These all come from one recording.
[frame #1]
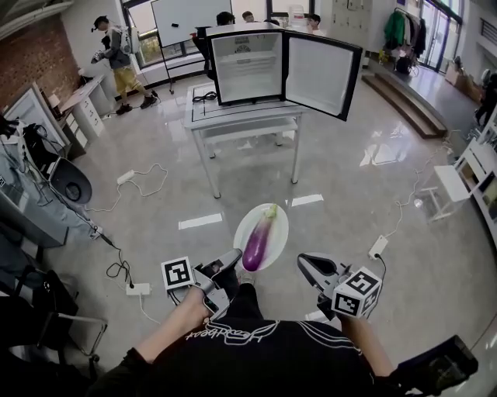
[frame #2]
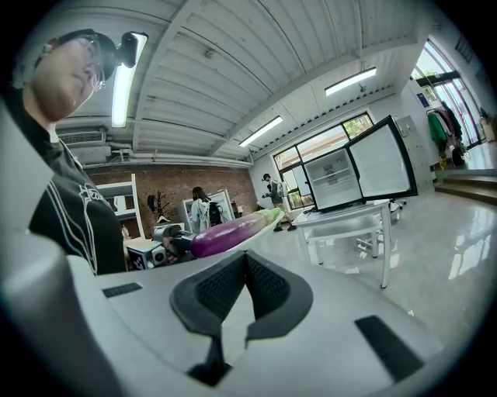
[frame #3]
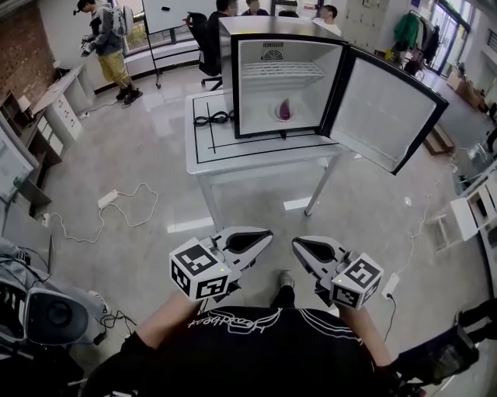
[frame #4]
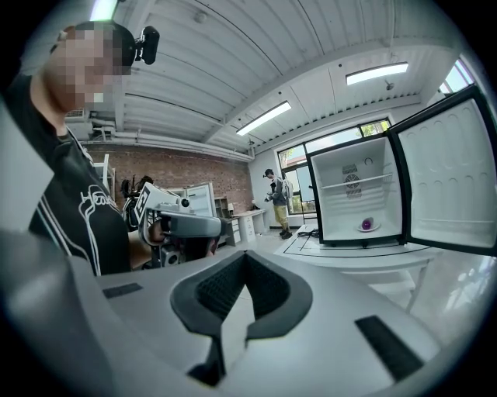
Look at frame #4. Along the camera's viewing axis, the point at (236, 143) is 11.1 ft out.
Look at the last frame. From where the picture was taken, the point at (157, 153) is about 6.8 ft away.
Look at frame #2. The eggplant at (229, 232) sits 0.6 ft from the camera.
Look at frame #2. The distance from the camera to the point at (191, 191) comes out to 9.1 ft.
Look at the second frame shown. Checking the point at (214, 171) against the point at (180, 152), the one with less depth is the point at (180, 152).
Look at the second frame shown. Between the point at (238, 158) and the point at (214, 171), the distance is 4.0 ft.
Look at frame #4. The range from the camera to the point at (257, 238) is 10.4 ft.
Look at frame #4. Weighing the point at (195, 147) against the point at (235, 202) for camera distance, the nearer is the point at (195, 147).
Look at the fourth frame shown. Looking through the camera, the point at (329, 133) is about 9.0 ft away.
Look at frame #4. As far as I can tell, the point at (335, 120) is 7.6 ft from the camera.
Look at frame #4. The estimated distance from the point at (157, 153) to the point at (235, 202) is 8.0 ft.
